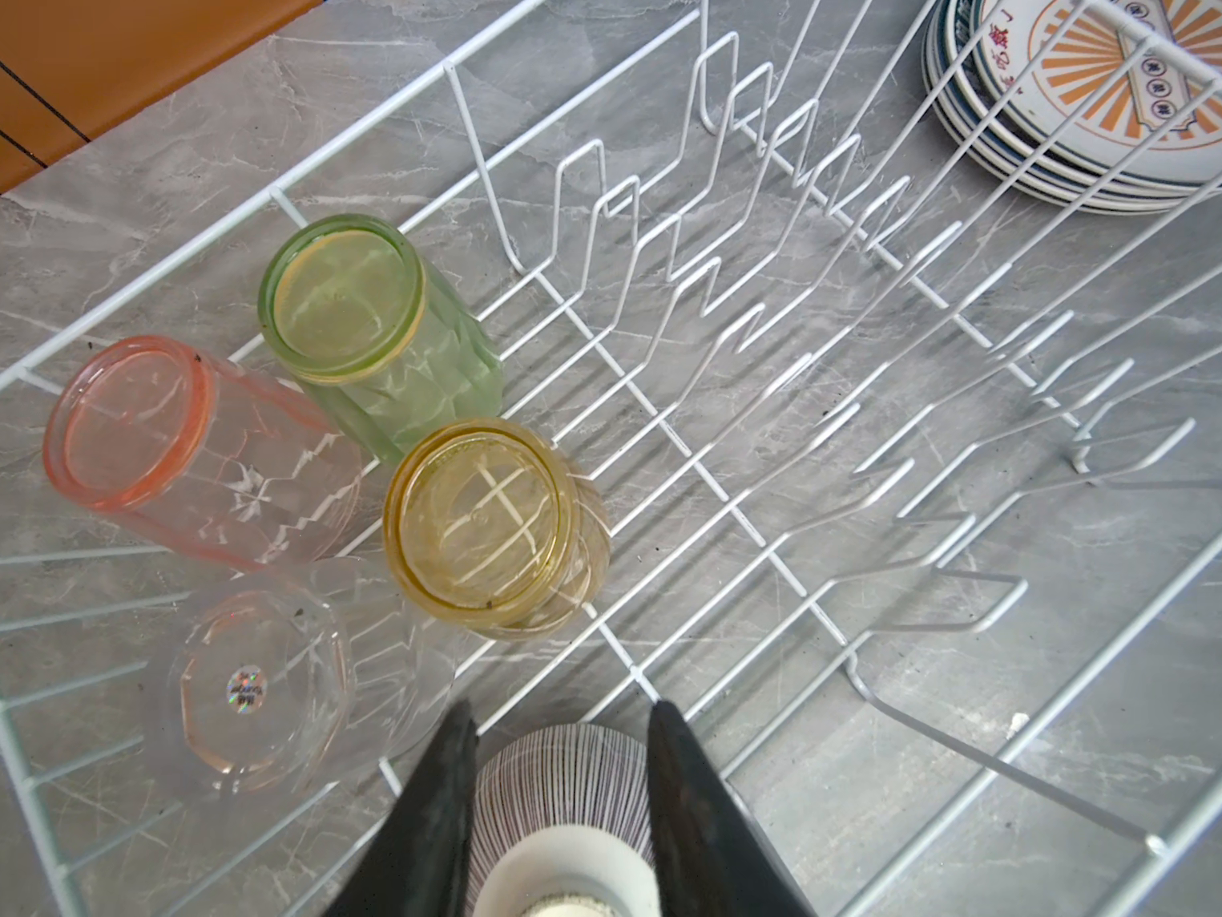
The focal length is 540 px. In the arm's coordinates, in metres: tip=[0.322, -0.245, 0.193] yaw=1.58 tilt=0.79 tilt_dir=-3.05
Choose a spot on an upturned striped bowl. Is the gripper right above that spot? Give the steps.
Upturned striped bowl: pixel (562, 775)
Going straight down, the gripper lands at: (586, 660)
Gap right in the image ≈ -0.008 m
Gap up in the image ≈ -0.034 m
Image right, in the arm's axes = (cos(yaw), sin(yaw)) = (cos(1.58), sin(1.58)) = (-0.009, 1.000)
Image up, in the arm's axes = (-sin(yaw), cos(yaw)) = (-1.000, -0.009)
Move = gap right × image right + gap up × image up = -0.008 × (-0.009, 1.000) + (-0.034) × (-1.000, -0.009) = (0.034, -0.008) m
Goal = tip + move = (0.322, -0.245) + (0.034, -0.008) = (0.356, -0.253) m
Distance to move = √(0.034² + (-0.008)²) = 0.035 m
Lined up (within 0.02 m)? 0.035 ≥ 0.02, so no
